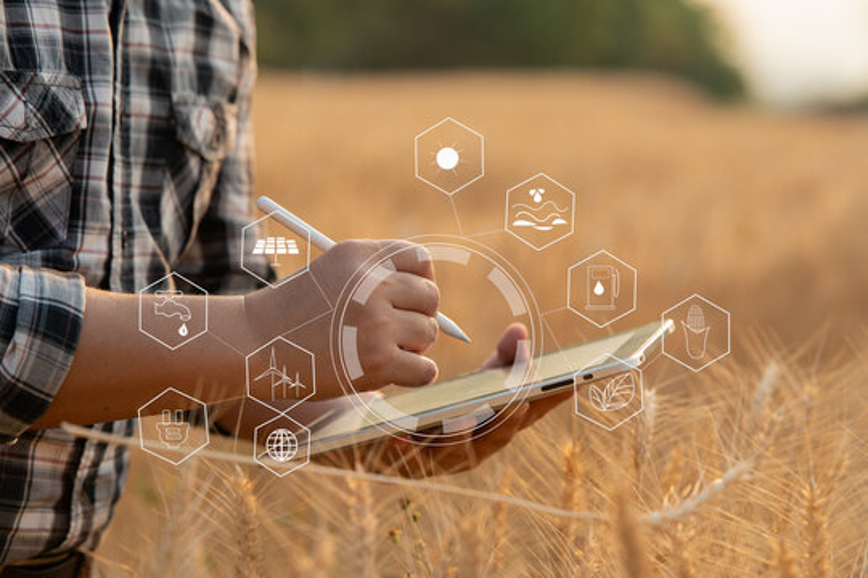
[INFO] measured depth of the white stylus pen located at (328,244): 32.6 inches.
[INFO] camera-to-digital tablet located at (481,390) distance: 35.0 inches.
[INFO] measured depth of point (119,204): 40.1 inches.
